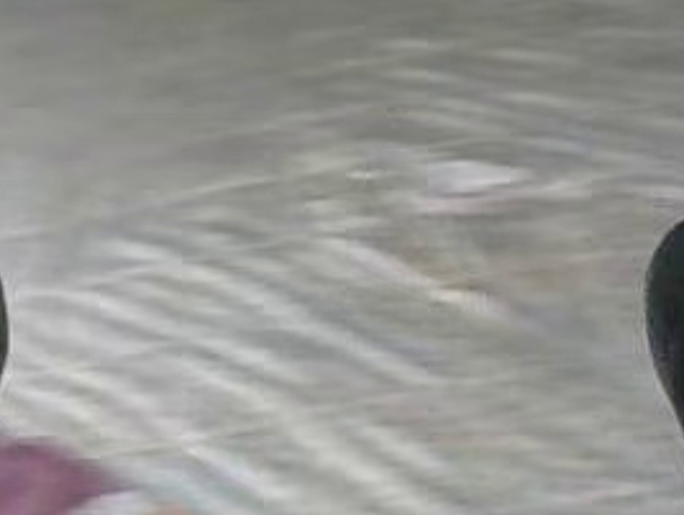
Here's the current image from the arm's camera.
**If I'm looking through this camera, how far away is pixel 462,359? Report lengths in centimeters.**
64.4 cm

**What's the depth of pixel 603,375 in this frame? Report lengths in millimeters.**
620 mm

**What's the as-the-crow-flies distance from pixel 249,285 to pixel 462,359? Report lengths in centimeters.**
16.8 cm

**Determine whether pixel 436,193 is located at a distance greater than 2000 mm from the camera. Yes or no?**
no

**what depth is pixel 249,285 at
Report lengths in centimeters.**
73.2 cm

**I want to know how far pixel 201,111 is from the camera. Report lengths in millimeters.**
956 mm

